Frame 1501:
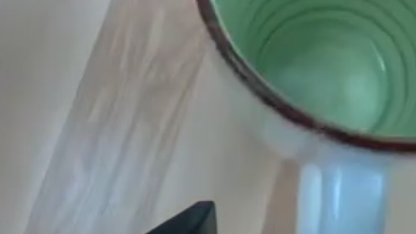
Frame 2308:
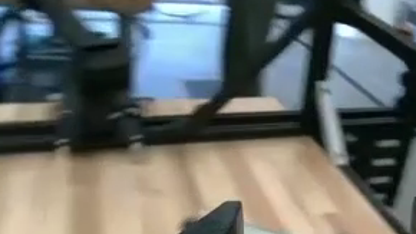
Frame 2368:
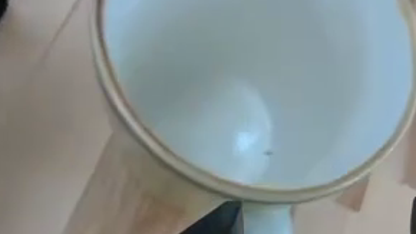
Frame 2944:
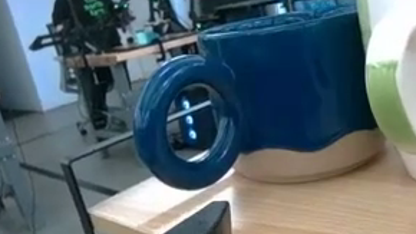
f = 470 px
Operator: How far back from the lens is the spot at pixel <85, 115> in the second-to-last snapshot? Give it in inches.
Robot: Its depth is about 9.2in.
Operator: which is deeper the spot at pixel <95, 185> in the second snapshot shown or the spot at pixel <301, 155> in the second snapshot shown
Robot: Looks like the spot at pixel <301, 155> in the second snapshot shown.
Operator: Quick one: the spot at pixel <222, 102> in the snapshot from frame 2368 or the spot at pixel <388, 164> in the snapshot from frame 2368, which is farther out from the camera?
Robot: Looks like the spot at pixel <388, 164> in the snapshot from frame 2368.
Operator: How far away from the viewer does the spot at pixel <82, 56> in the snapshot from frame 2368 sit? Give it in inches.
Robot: Approximately 9.6in.
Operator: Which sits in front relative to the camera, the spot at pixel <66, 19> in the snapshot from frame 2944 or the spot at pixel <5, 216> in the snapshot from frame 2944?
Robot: Looks like the spot at pixel <5, 216> in the snapshot from frame 2944.
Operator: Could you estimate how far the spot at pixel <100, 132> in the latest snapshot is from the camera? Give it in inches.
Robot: 136.5in from the camera.
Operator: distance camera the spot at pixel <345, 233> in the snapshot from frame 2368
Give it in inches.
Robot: That's 9.5in.
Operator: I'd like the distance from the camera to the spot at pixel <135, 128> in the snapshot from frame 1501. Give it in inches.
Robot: 8.0in, roughly.
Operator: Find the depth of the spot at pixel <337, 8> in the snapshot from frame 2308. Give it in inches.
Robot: Maybe 29.6in.
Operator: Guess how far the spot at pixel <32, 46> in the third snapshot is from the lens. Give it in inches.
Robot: 9.4in or so.
